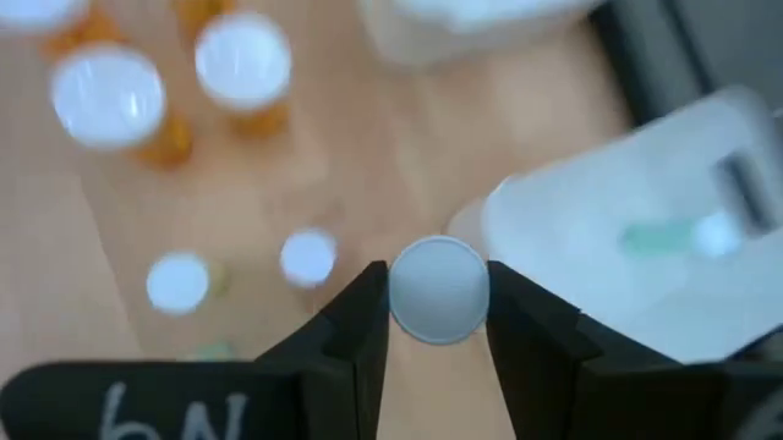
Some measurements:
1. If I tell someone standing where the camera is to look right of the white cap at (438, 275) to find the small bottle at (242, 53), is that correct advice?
No.
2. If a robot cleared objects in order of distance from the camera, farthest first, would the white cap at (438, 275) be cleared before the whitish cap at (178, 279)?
No.
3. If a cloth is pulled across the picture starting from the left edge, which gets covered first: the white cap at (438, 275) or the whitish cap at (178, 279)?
The whitish cap.
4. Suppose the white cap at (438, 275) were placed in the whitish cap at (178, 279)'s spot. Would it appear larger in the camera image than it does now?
No.
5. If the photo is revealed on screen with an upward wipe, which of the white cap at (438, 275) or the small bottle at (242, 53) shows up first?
The white cap.
